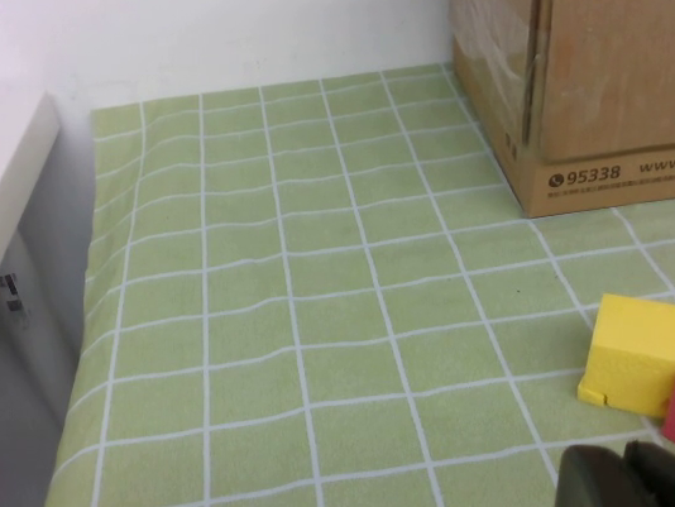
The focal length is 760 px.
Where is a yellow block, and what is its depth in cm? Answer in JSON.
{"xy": [636, 354], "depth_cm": 32.7}
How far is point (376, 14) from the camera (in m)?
0.599
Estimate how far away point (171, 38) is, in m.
0.605
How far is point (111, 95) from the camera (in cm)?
63.6
